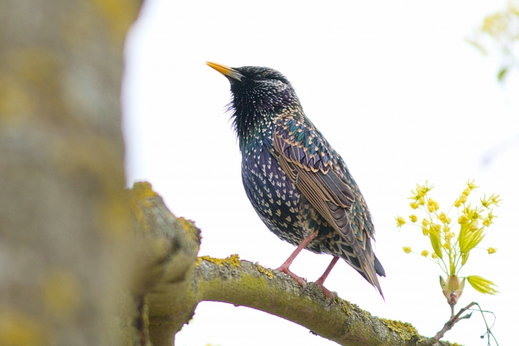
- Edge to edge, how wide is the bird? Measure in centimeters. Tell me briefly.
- Around 6.3 centimeters across.
